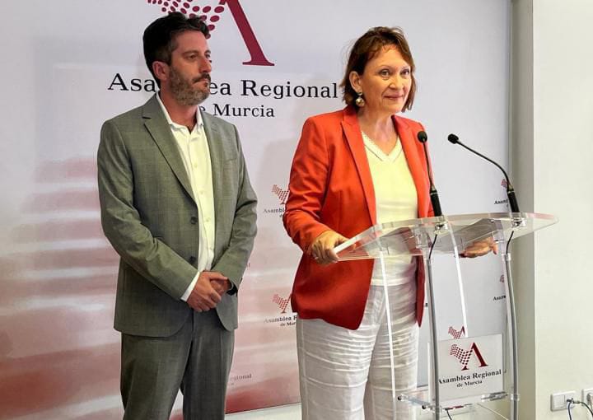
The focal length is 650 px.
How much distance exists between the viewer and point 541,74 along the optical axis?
340 cm

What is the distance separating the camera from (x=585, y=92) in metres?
3.49

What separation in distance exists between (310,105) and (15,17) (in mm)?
1296

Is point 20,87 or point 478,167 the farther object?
point 478,167

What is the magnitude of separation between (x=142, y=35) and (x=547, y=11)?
2.09 metres

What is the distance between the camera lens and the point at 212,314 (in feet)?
7.27

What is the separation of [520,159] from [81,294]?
7.68 ft

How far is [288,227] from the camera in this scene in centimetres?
200

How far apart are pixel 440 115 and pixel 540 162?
604 millimetres

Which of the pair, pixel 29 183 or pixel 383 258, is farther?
pixel 29 183

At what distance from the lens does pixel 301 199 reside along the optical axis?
79.4 inches

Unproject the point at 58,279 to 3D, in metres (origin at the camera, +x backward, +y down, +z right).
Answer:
(-2.62, 0.28, -0.96)

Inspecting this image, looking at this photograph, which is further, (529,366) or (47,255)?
(529,366)

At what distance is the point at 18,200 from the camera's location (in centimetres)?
255

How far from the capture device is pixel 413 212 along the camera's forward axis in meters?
2.02

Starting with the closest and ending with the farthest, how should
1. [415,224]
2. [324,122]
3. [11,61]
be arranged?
1. [415,224]
2. [324,122]
3. [11,61]

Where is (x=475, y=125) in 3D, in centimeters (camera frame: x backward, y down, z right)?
(-344, -45, 95)

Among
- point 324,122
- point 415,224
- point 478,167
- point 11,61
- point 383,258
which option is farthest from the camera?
point 478,167

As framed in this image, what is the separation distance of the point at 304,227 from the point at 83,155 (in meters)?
1.18

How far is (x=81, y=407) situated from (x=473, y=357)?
5.95 ft

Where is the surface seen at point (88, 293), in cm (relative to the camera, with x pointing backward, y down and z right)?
(-267, 34, -86)

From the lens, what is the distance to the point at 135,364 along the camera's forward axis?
215 cm

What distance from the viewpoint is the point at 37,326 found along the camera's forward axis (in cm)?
259
